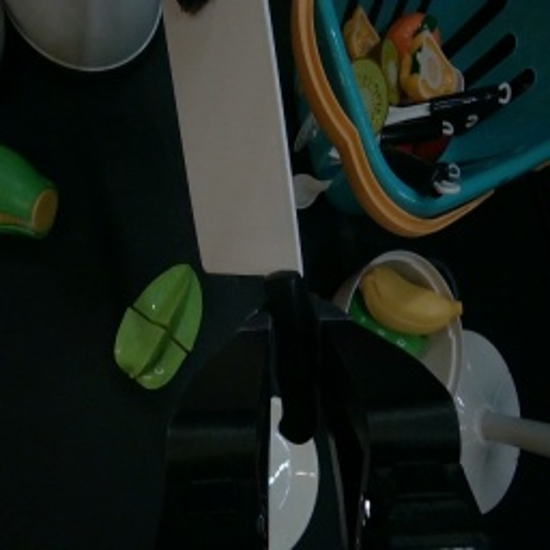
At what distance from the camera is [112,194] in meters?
0.272

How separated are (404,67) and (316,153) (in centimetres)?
12.5

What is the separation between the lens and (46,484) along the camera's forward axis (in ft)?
0.755

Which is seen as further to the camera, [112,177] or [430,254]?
[430,254]

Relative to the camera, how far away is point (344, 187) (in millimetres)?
312

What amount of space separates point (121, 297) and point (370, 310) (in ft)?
0.698

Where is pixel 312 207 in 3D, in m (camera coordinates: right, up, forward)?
(0.036, 0.050, 0.339)

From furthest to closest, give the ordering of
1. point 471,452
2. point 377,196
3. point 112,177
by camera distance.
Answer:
point 471,452
point 112,177
point 377,196

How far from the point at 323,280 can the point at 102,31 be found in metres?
0.247

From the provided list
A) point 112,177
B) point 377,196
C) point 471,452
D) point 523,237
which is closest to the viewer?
point 377,196

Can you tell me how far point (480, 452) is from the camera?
0.352m

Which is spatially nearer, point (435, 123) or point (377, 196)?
point (377, 196)

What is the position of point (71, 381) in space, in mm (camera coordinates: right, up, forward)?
(-149, -59, 244)

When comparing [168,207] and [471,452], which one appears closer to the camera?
[168,207]

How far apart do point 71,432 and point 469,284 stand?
0.407 metres

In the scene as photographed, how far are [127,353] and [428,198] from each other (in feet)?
0.741

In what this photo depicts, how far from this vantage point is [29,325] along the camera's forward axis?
241mm

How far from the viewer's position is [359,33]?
370 mm

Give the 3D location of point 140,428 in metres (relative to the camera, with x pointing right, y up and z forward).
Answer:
(-0.103, -0.088, 0.253)

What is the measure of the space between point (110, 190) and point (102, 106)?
0.056 meters

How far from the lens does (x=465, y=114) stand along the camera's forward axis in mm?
340

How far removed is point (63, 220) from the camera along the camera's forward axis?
0.258 m

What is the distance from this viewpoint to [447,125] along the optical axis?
33.2 cm
